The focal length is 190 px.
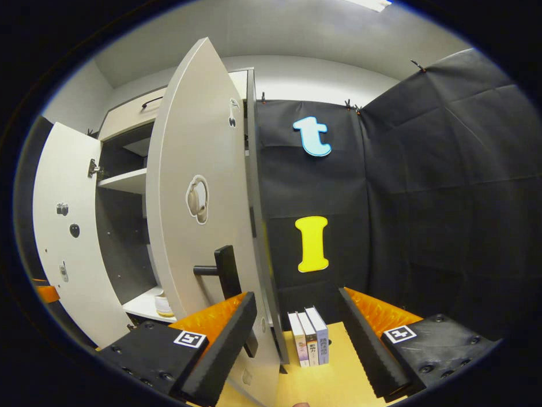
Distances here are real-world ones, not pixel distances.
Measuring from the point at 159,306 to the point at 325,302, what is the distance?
853 mm

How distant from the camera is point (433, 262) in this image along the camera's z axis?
0.513 m

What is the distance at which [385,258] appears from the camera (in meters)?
0.806

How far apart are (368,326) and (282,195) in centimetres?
85.7

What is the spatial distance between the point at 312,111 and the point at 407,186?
2.450 ft

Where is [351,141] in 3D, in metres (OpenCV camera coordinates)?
(0.482, -0.435, 0.996)

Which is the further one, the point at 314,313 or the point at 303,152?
the point at 303,152

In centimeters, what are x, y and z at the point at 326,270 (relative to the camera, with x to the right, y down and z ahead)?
(28.9, 40.6, 89.5)

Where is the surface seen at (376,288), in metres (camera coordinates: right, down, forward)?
(0.596, 0.557, 0.827)

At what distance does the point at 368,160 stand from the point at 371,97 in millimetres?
747

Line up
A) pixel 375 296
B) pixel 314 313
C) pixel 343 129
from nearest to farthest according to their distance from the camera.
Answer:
pixel 314 313 → pixel 375 296 → pixel 343 129

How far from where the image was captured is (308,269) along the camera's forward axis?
2.912 feet

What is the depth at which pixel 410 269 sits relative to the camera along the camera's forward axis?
0.635 m

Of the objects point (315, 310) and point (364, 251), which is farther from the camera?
point (364, 251)

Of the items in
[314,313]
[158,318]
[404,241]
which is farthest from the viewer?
[404,241]

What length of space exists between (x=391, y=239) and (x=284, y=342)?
2.476 feet

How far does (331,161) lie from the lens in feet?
3.165

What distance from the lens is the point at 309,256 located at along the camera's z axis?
2.941 ft

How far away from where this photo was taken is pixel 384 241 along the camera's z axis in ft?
2.707

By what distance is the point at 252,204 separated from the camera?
37.1 centimetres

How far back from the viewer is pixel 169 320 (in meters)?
0.347

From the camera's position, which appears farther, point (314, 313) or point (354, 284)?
point (354, 284)

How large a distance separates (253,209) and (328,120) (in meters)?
0.958
